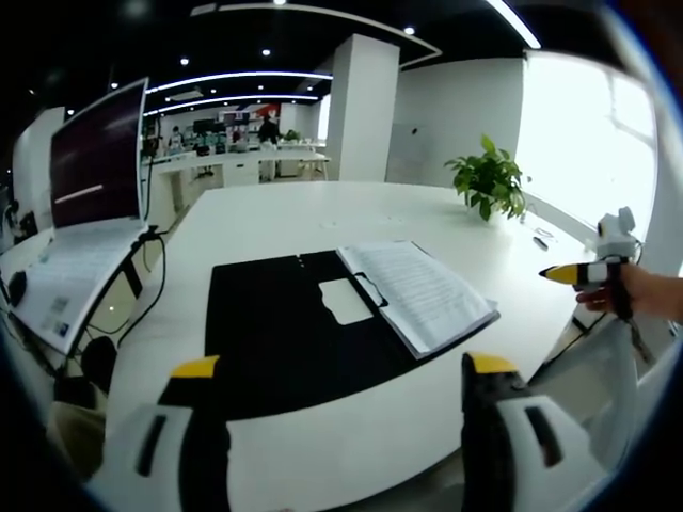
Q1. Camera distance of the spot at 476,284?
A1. 435 mm

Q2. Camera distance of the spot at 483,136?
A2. 784 mm

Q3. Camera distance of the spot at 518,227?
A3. 910 mm

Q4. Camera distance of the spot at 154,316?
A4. 268 mm

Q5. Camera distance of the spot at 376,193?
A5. 1022 mm

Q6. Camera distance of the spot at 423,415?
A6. 198 mm

